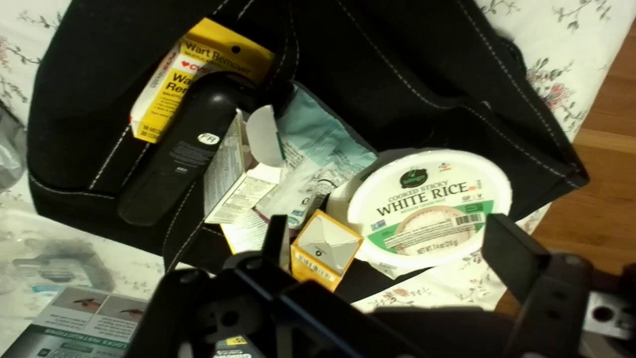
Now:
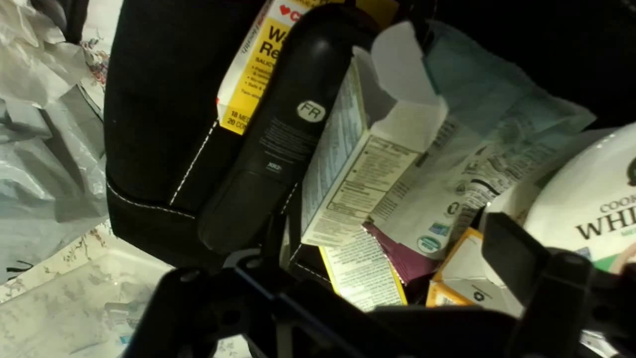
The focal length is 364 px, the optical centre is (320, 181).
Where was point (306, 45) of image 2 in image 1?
[203, 97]
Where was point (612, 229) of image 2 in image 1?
[395, 210]
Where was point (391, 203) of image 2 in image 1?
[266, 198]
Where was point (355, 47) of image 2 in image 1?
[237, 110]
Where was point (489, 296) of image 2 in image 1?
[324, 252]
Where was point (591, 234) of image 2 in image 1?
[385, 213]
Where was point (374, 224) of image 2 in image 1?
[257, 209]
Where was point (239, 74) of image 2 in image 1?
[149, 102]
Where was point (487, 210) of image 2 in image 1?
[331, 195]
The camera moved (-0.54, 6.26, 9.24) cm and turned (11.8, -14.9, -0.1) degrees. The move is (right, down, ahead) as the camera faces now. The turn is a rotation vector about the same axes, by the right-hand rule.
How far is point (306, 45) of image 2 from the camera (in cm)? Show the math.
Same point in image 1: (203, 97)
Lens distortion: small
Without the rotation = (203, 97) rotated by (-11.8, 14.9, 0.1) degrees = (303, 176)
Shift in y = 176 − 45 = 131 px
Pixels from centre = 176 − 181 = -5 px
Depth = (focal length × move down − pixels from centre × move ahead) / shift = (364 × 6.26 − (-5) × 9.24) / 131 = (2278.64 − (-46.2)) / 131 = 2324.84 / 131 = 17.7 cm
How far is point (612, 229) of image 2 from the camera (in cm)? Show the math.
Same point in image 1: (395, 210)
Lens distortion: small
Without the rotation = (395, 210) rotated by (-11.8, 14.9, 0.1) degrees = (508, 295)
Shift in x = 508 − 612 = -104 px
Pixels from centre = 508 − 320 = 188 px
Depth = (focal length × move right − pixels from centre × move ahead) / shift = (364 × (-0.54) − 188 × 9.24) / (-104) = (-196.56 − 1737.12) / (-104) = -1933.68 / (-104) = 18.6 cm
